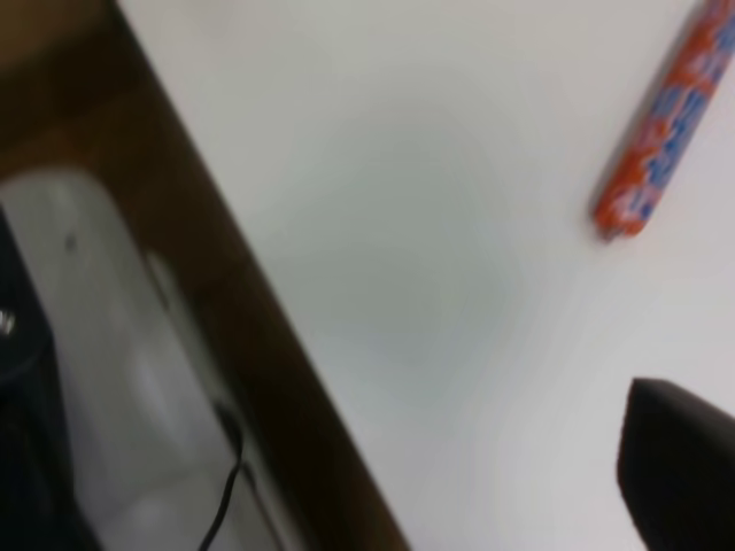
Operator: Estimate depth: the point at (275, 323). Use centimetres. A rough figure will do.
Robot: The point at (275, 323) appears at a camera distance of 37 cm.
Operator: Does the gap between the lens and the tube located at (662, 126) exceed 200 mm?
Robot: Yes.
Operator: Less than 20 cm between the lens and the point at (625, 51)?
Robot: No.
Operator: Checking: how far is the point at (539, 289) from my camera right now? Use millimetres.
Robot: Along the camera's viewing axis, the point at (539, 289) is 356 mm out.
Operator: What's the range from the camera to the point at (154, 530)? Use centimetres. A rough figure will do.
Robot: In this image, the depth of the point at (154, 530) is roughly 48 cm.
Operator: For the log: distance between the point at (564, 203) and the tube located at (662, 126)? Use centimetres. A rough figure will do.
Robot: Taking depth into account, the point at (564, 203) and the tube located at (662, 126) are 6 cm apart.
